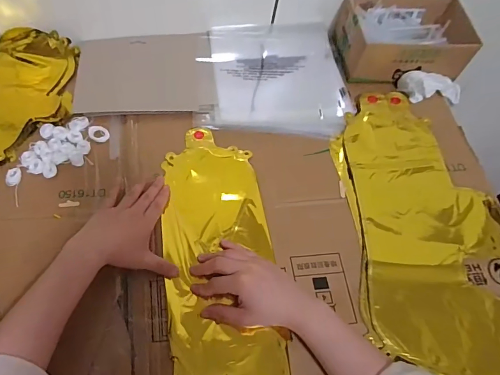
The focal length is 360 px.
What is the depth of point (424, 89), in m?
0.562
